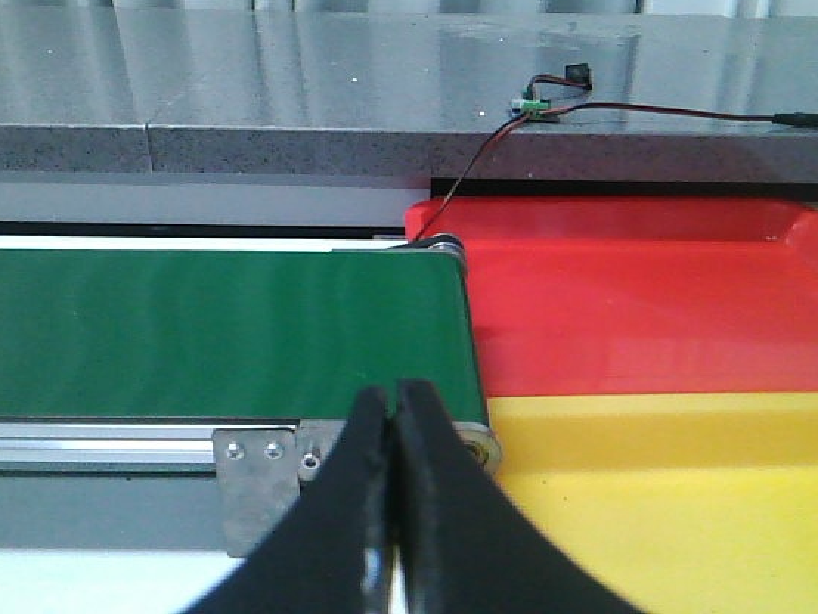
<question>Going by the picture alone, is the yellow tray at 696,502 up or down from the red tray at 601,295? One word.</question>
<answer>down</answer>
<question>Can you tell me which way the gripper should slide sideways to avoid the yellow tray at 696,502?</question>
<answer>left</answer>
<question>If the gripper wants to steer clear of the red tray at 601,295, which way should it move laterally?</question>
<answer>left</answer>
